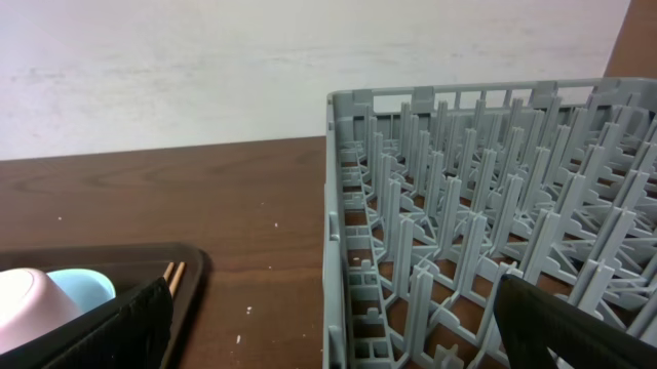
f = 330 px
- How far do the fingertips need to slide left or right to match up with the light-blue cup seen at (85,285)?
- left 19.8 cm
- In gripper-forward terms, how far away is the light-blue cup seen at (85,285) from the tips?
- roughly 13.8 cm
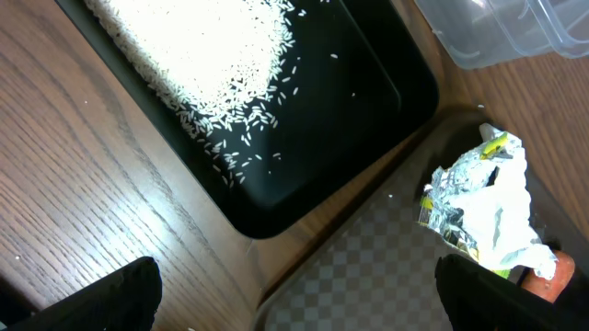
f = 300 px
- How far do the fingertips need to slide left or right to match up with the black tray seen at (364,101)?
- right 5.9 cm
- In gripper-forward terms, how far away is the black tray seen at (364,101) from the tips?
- roughly 18.5 cm
